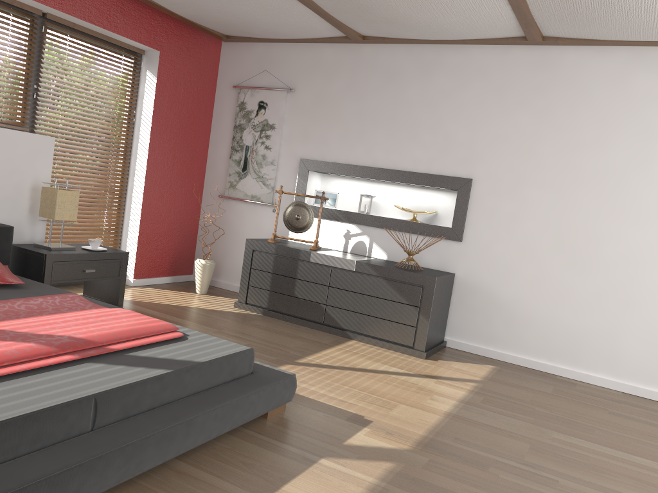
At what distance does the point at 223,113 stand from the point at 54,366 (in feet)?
13.1

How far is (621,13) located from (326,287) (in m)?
2.68

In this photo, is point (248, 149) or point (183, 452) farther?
point (248, 149)

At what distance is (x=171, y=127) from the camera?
17.3ft

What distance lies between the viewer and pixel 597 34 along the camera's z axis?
12.1 feet

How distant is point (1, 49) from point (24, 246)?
4.56 ft

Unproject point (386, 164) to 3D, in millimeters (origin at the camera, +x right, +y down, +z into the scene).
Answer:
(492, -706, 4874)

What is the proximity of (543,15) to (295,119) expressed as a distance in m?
2.43

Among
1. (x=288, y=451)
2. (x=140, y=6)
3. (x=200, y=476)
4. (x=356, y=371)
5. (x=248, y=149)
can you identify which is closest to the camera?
(x=200, y=476)

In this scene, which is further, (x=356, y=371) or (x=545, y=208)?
(x=545, y=208)

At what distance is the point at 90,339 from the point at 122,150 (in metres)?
3.11

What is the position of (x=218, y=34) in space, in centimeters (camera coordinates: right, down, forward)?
(-100, -192, 517)

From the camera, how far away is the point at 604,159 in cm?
410

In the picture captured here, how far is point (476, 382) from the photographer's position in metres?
3.76

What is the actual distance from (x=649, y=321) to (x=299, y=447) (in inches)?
112

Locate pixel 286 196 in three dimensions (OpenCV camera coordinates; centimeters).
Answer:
(-40, -47, 534)

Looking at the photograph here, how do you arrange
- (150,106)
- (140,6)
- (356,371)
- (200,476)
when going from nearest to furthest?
(200,476), (356,371), (140,6), (150,106)

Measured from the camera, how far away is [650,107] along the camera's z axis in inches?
156

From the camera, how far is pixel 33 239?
4.12 metres

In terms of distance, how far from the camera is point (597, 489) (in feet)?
8.02

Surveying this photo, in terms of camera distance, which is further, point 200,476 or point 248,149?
point 248,149

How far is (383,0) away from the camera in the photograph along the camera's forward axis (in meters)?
3.58

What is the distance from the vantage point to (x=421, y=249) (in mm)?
4365
